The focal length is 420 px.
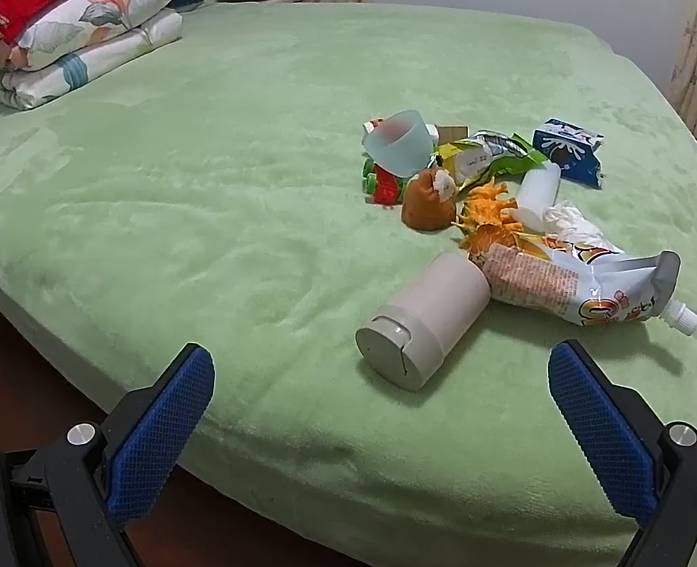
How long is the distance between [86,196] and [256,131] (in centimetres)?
24.6

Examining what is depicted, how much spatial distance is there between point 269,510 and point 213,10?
6.917ft

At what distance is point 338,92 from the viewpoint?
0.641 m

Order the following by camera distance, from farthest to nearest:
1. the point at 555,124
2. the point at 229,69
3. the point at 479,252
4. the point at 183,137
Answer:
the point at 229,69
the point at 183,137
the point at 555,124
the point at 479,252

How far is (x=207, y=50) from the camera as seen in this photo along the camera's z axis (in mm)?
1016

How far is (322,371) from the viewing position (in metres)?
0.259

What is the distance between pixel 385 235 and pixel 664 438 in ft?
0.965

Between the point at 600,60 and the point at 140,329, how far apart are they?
3.836 feet

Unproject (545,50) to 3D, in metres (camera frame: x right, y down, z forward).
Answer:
(0.516, -0.605, 0.890)

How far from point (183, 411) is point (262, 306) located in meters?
0.200

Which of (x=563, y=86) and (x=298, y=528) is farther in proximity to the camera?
(x=563, y=86)

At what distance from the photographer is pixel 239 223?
14.60 inches

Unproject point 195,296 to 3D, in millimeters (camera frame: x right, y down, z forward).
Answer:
(-119, 12, 310)

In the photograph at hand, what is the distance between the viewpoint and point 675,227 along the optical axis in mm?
338

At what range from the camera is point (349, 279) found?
31.3cm

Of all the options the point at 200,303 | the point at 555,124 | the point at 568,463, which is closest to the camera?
the point at 568,463

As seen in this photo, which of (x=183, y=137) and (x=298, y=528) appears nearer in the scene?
(x=298, y=528)

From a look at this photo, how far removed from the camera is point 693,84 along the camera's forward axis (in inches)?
59.14

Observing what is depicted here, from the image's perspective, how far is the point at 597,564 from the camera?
19.7 centimetres

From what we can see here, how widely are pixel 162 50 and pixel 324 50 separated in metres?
0.639

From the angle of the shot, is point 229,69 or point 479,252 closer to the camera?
point 479,252

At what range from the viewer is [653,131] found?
1.684 feet

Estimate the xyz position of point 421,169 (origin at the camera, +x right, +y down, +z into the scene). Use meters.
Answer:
(0.070, -0.108, 0.384)
